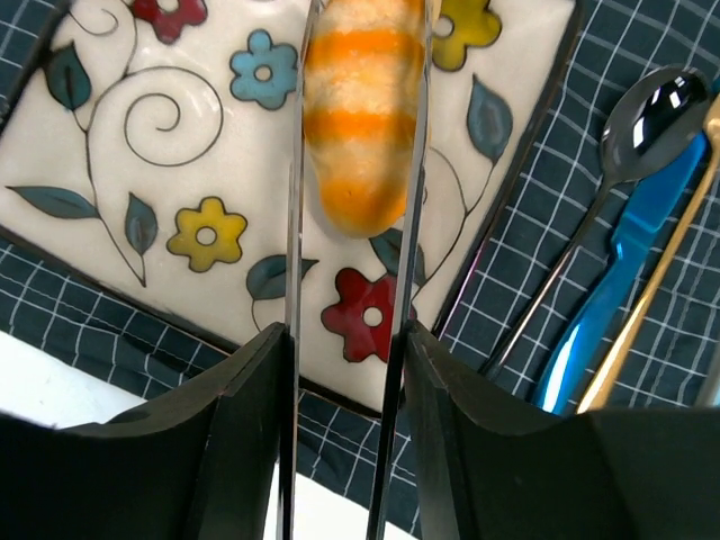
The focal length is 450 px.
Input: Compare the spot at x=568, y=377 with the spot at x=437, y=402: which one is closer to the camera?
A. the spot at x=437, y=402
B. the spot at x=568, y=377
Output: A
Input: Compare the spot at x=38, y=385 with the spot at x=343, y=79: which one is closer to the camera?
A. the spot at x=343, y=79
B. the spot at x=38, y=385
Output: A
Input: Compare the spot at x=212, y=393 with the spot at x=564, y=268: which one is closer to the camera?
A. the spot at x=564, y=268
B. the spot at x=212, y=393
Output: B
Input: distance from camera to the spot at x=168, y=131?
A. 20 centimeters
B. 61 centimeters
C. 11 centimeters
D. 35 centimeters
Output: A
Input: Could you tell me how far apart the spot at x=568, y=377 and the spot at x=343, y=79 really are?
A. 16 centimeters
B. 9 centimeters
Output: A
